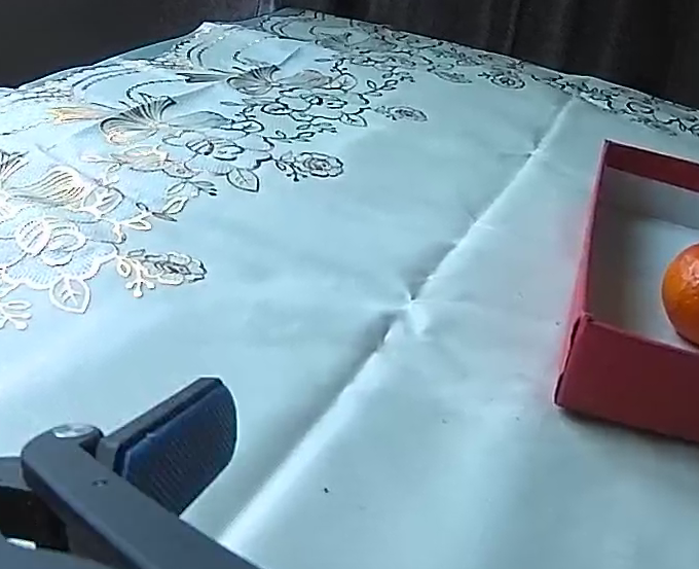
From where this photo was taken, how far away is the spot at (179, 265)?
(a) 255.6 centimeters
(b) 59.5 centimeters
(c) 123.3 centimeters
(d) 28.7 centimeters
(d) 28.7 centimeters
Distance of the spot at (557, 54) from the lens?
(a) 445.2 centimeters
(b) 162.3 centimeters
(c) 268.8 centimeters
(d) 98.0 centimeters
(d) 98.0 centimeters
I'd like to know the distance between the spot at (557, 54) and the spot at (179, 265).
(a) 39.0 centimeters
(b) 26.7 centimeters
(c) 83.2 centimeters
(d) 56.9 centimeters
(c) 83.2 centimeters
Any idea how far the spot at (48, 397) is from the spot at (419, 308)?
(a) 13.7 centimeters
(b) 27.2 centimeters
(a) 13.7 centimeters
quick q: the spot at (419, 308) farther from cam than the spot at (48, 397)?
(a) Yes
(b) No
(a) Yes
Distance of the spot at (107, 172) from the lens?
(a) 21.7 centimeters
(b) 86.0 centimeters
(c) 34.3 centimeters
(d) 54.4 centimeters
(c) 34.3 centimeters
